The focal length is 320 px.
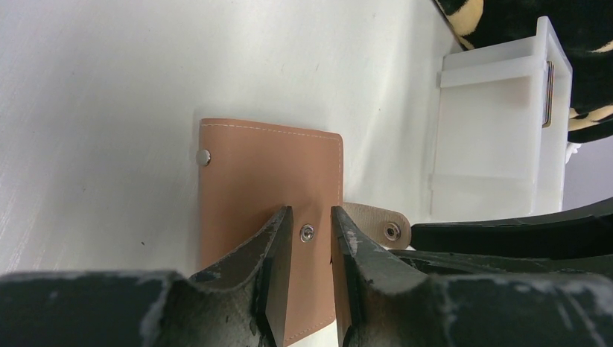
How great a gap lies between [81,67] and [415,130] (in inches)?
8.65

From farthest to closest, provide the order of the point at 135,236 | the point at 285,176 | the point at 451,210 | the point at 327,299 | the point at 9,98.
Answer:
the point at 451,210 → the point at 327,299 → the point at 285,176 → the point at 135,236 → the point at 9,98

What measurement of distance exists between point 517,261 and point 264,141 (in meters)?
0.11

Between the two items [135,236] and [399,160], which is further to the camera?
[399,160]

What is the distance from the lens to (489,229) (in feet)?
0.51

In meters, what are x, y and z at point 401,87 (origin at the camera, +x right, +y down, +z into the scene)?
(0.071, -0.064, 0.239)

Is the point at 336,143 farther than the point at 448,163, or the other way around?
the point at 448,163

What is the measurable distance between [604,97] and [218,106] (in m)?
0.46

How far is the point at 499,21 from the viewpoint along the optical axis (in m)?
0.31

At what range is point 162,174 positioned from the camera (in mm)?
126

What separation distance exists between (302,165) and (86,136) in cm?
8.6

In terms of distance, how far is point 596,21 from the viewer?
11.30 inches

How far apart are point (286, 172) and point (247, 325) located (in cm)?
9.3

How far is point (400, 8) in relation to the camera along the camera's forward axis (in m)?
0.23

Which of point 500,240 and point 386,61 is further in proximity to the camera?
point 386,61

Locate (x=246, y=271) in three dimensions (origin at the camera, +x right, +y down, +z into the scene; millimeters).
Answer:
(-14, 24, 78)

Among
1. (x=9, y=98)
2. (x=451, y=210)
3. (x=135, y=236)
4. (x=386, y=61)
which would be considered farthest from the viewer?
(x=451, y=210)

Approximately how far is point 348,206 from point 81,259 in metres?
0.12

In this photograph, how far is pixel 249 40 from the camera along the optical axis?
15.0cm

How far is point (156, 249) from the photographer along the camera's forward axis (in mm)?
126

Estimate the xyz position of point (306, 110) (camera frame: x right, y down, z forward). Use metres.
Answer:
(0.000, -0.034, 0.176)

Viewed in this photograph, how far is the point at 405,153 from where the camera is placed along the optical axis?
0.814 feet

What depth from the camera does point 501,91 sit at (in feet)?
0.79
